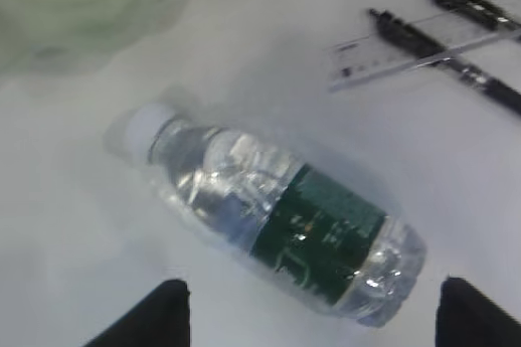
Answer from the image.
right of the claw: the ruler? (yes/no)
Yes
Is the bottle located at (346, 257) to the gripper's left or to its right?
Right
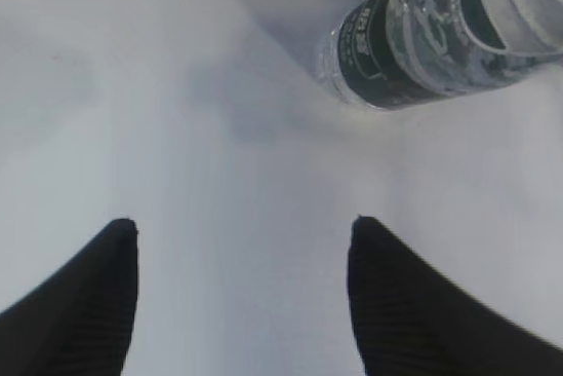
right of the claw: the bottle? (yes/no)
Yes
